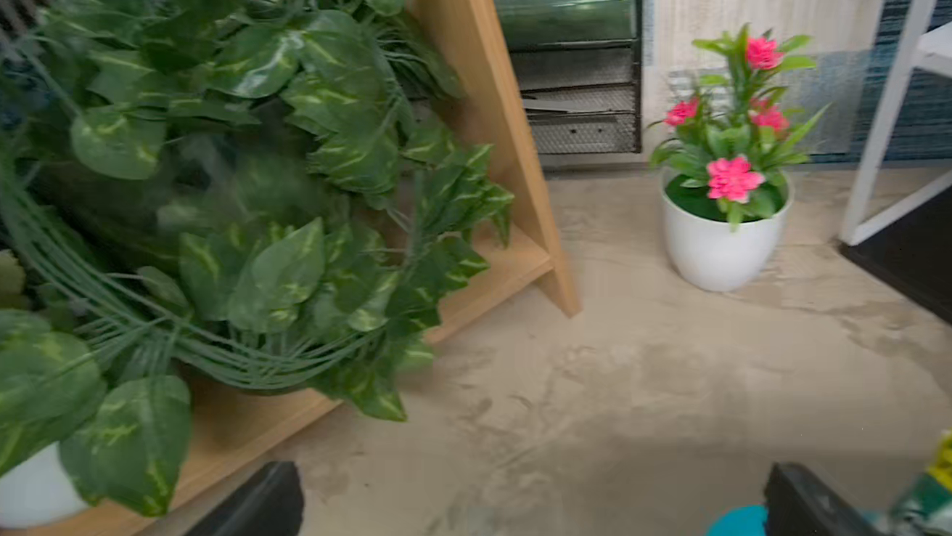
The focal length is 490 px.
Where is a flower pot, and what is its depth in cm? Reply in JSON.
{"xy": [717, 256], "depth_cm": 38.4}
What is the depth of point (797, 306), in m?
0.394
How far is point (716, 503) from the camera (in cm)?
29.3
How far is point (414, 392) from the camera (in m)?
0.382
